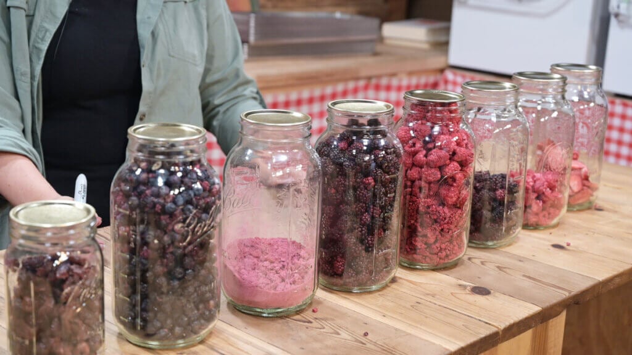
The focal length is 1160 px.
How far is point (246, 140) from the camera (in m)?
1.28
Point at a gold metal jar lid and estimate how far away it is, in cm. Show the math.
Position in the image: (52, 213)
Edge pixels: (8, 214), (95, 212)
Apparent size = √((95 - 8)² + (214 - 212)²) = 87 px
Physical size ≈ 8.7 cm
Depth = focal length × physical size / apparent size = 1160 × 8.7 / 87 = 116.0 cm
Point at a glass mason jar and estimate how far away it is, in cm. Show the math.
Position in the image: (165, 236)
Edge pixels: (165, 123), (165, 347)
Apparent size = 347 - 123 = 224 px
Physical size ≈ 23.3 cm
Depth = focal length × physical size / apparent size = 1160 × 23.3 / 224 = 120.7 cm
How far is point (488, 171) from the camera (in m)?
1.45
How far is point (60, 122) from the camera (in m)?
1.65
